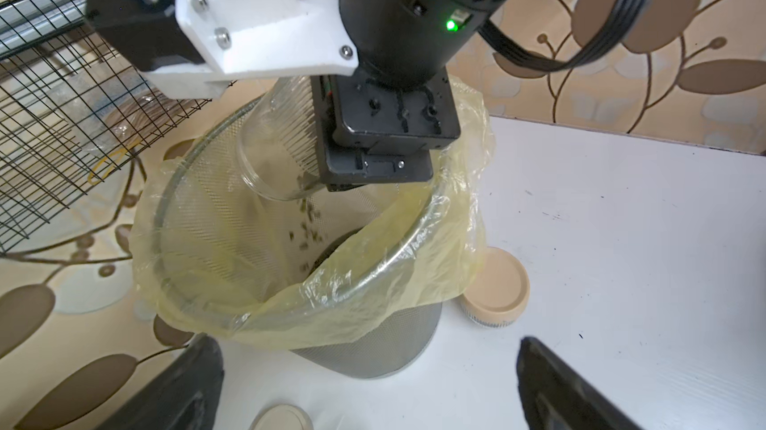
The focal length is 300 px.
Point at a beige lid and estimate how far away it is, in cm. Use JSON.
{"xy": [494, 300], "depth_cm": 33.9}
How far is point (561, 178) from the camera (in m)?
0.51
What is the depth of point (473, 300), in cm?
34.3
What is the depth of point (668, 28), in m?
0.45
